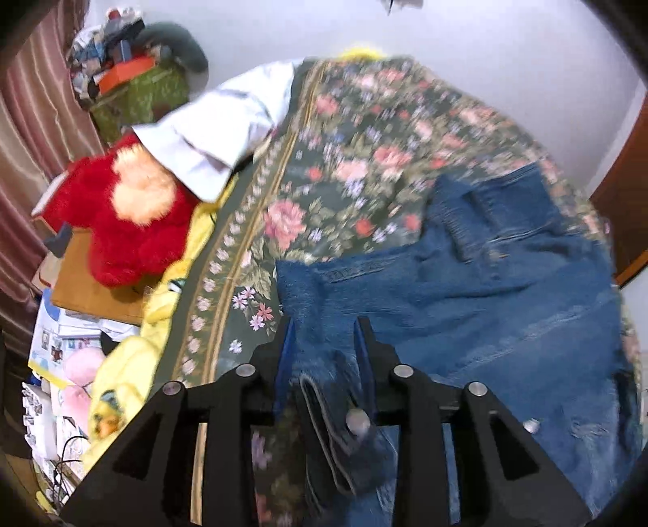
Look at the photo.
[request] Could you estimate how far point [466, 231] is from the camera? Report lengths in mm. Roughly is fine. Just the number.
[reply] 243
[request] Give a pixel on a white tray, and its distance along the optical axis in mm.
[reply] not in frame
[request] blue denim jacket visible? (yes/no)
[reply] yes
[request] In three-dimensional space, how far apart are the floral bedspread seen at [364, 142] and point [397, 149]? Report lengths in mm. Roughly is fine. Just the number.
[reply] 57
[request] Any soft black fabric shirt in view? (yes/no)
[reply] no
[request] Point to a white garment.
[reply] [226, 121]
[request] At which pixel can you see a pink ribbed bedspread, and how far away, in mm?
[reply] not in the image
[request] Who is nearer to the camera, point [269, 456] or point [459, 385]?
[reply] point [269, 456]
[request] What depth would a depth sensor at the camera report for the red plush toy seen at [122, 227]? Report lengths in mm. Roughly is fine. Just the number.
[reply] 249
